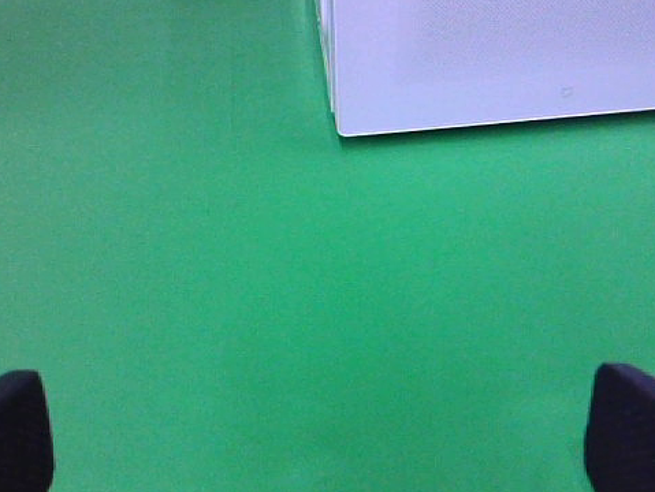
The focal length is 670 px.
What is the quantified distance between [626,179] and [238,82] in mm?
346

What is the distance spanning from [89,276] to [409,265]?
227mm

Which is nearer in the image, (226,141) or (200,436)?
(200,436)

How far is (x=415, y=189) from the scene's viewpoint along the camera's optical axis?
0.526 m

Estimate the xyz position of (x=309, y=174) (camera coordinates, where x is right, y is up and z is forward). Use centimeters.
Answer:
(-1.4, 5.8, 54.3)

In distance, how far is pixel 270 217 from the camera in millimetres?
511

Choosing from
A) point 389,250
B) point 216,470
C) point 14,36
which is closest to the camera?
point 216,470

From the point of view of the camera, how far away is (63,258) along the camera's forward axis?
0.491 m

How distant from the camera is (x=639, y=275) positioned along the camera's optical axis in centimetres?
46.2

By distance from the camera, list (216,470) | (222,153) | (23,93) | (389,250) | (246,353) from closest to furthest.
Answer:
(216,470), (246,353), (389,250), (222,153), (23,93)

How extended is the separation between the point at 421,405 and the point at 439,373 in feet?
0.081

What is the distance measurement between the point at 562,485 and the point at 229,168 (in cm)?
33.6

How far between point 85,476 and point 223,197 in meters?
0.230

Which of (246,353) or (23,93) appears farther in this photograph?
(23,93)

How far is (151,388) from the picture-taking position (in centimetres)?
41.6

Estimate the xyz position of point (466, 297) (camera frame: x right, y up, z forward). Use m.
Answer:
(0.094, -0.034, 0.454)

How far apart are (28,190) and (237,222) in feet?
0.579

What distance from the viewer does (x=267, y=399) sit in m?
0.408

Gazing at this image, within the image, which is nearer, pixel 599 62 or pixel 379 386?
pixel 379 386

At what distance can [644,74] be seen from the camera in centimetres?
53.8

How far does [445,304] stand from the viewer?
451 mm

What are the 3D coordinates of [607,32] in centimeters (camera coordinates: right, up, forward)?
(20.8, 15.9, 50.7)

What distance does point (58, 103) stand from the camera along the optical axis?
62.0 centimetres
